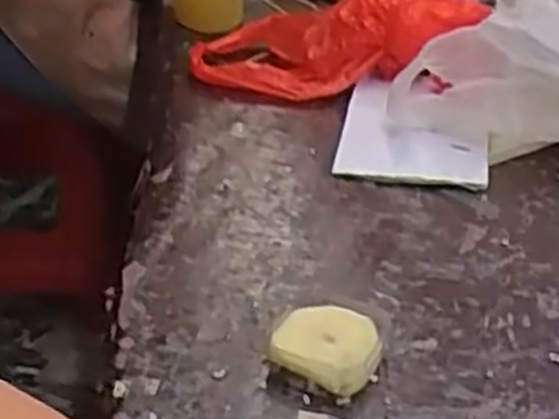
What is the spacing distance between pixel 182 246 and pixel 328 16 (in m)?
0.323

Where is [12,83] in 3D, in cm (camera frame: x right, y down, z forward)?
(-37.4, -17.8, 139.4)

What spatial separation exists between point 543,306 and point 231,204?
24.8cm

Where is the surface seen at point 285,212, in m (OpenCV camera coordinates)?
(0.005, 0.003, 0.711)

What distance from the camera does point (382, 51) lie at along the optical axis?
879 mm

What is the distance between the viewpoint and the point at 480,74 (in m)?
0.776

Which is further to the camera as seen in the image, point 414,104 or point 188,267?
point 414,104

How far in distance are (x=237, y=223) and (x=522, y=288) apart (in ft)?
0.704

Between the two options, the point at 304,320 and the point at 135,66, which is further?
the point at 135,66

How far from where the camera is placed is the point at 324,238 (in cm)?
68.8

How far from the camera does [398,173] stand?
0.752m

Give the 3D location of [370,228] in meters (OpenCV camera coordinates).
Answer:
(0.069, 0.015, 0.701)

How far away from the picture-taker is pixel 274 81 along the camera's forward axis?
88.3 cm

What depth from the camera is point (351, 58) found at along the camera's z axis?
2.915ft

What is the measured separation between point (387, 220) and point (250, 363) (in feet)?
0.629

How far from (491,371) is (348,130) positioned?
302mm

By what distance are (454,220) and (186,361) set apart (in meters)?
0.251

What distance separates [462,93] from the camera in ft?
2.587

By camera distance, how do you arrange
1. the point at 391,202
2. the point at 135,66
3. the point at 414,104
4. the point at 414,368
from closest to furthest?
the point at 414,368 < the point at 391,202 < the point at 414,104 < the point at 135,66

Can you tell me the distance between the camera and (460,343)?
0.592 metres

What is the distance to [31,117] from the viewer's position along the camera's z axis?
1427 millimetres

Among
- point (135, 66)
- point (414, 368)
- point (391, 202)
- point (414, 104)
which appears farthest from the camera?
point (135, 66)
